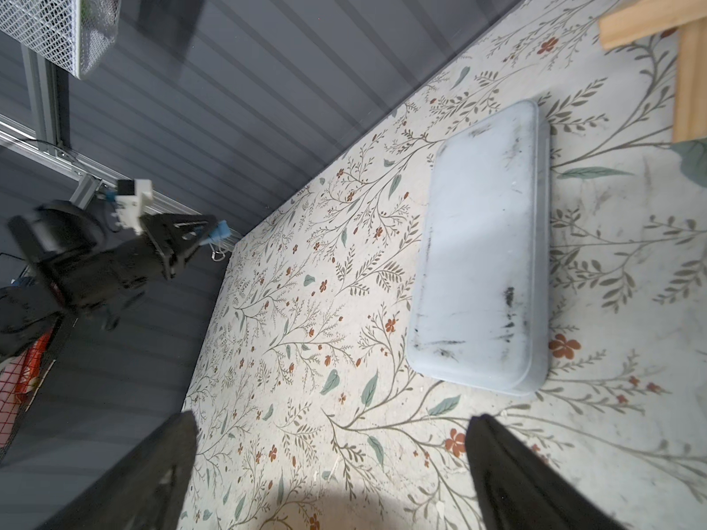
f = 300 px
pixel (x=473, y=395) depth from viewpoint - 8.4 in
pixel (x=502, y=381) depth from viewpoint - 6.9 in
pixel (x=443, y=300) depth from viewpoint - 8.7 in
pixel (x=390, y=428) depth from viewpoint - 9.9 in
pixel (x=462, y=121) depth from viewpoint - 12.7 in
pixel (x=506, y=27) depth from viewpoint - 12.7 in
